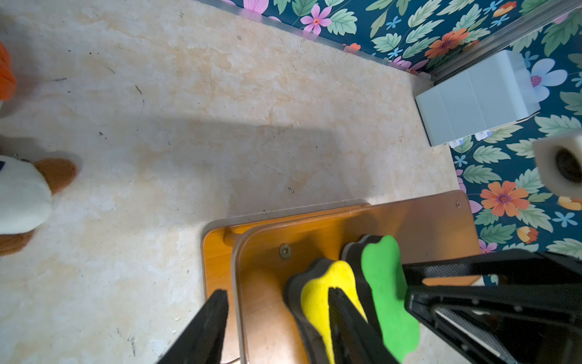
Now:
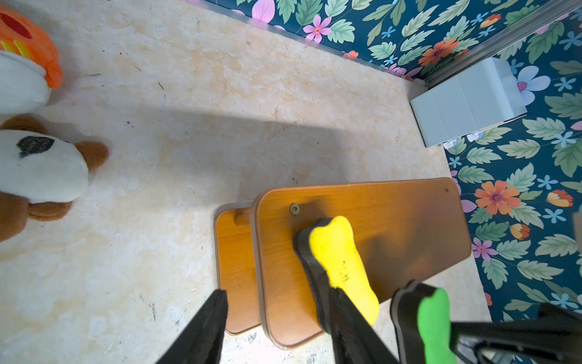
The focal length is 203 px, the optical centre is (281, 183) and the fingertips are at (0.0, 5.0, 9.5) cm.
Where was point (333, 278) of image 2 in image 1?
[330, 346]
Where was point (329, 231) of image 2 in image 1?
[326, 284]
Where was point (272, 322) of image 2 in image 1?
out of view
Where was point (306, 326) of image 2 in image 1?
out of view
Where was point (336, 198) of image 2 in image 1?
[335, 231]
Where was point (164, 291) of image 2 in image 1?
[145, 322]
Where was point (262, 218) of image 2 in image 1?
[246, 267]
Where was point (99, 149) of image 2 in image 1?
[64, 168]
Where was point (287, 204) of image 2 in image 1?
[276, 246]
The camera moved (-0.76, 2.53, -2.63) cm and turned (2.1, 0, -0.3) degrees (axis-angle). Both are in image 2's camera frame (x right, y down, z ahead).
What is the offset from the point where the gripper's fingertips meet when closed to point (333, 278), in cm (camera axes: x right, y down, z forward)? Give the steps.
In image 1: (330, 346)
Lens distortion: small
Without the rotation = (330, 346) rotated by (-2.1, 0, 0.3) degrees = (331, 359)
Parallax in y = 359 - 278 = 81 px
Pixels from centre = 359 - 183 = 176 px
Depth = (focal length * move down - pixels from centre * move ahead) / parallax = (203 * 2.53 - 176 * (-2.63)) / 81 = (513.59 - (-462.88)) / 81 = 976.47 / 81 = 12.1 cm
Right of the camera: about 3.1 cm
Down from the camera: about 5.3 cm
Offset = (right, down, depth) - fingertips = (3.1, 5.3, 12.1) - (0.0, 5.0, 9.5) = (3.1, 0.3, 2.6) cm
Between the fingers? no
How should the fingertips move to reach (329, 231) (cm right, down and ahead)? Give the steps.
In image 1: (326, 284)
Lens distortion: small
Without the rotation = (326, 284) rotated by (-2.1, 0, 0.3) degrees = (326, 294)
Parallax in y = 294 - 231 = 63 px
Pixels from centre = 294 - 183 = 111 px
Depth = (focal length * move down - pixels from centre * move ahead) / parallax = (203 * 2.53 - 111 * (-2.63)) / 63 = (513.59 - (-291.93)) / 63 = 805.52 / 63 = 12.8 cm
Right of the camera = (x - centre x) * depth / focal length = (329 - 281) * 12.8 / 203 = 3.0 cm
Down from the camera = (y - centre y) * depth / focal length = (231 - 183) * 12.8 / 203 = 3.0 cm
Offset = (right, down, depth) - fingertips = (3.0, 3.0, 12.8) - (0.0, 5.0, 9.5) = (3.0, -2.0, 3.3) cm
Between the fingers? no
